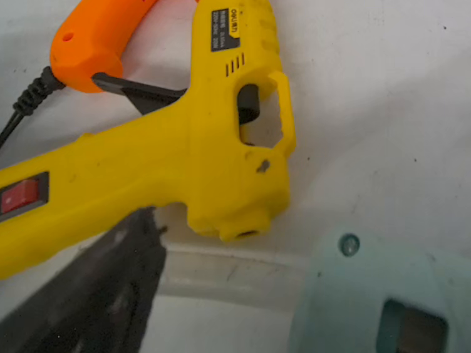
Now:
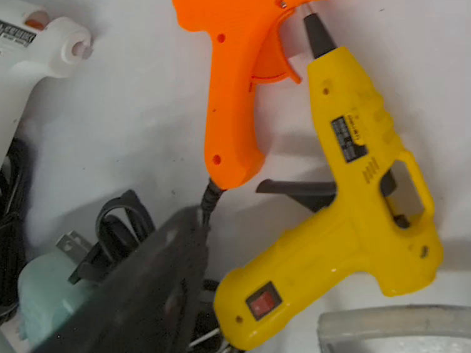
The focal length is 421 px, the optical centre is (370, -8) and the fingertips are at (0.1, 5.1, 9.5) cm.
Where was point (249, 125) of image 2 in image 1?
[123, 24]
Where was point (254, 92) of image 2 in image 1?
[146, 2]
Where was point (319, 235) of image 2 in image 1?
[139, 126]
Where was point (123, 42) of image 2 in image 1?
out of view
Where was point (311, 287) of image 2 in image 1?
[95, 188]
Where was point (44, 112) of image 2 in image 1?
out of view
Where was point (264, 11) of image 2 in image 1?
out of view
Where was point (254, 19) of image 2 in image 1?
out of view
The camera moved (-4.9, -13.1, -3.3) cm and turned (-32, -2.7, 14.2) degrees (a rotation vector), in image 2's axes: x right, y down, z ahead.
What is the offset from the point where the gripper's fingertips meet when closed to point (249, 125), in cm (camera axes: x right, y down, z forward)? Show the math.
Same point in image 1: (123, 24)
Lens distortion: small
With the camera's turn undone = (123, 24) rotated by (32, 2.7, -14.2) degrees = (117, -158)
Disparity in y = -158 − 125 = -283 px
Pixels from centre = -158 − (-8) = -150 px
Depth = (focal length × move down − pixels from centre × move ahead) / disparity = (421 × (-13.1) − (-150) × (-3.3)) / (-283) = (-5515.1 − 495) / (-283) = -6010.1 / (-283) = 21.2 cm
Right of the camera ≈ -6.1 cm
Down from the camera ≈ 6.3 cm
Offset = (right, down, depth) − fingertips = (-6.1, 6.3, 21.2) − (0.1, 5.1, 9.5) = (-6.2, 1.2, 11.7) cm
Between the fingers? no
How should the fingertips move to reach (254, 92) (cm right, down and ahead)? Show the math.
Same point in image 1: (146, 2)
Lens distortion: small
With the camera's turn undone = (146, 2) rotated by (32, 2.7, -14.2) degrees = (126, -188)
Disparity in y = -188 − 92 = -280 px
Pixels from centre = -188 − (-8) = -180 px
Depth = (focal length × move down − pixels from centre × move ahead) / disparity = (421 × (-13.1) − (-180) × (-3.3)) / (-280) = (-5515.1 − 594) / (-280) = -6109.1 / (-280) = 21.8 cm
Right of the camera ≈ -6.0 cm
Down from the camera ≈ 4.8 cm
Offset = (right, down, depth) − fingertips = (-6.0, 4.8, 21.8) − (0.1, 5.1, 9.5) = (-6.1, -0.3, 12.3) cm
Between the fingers? no
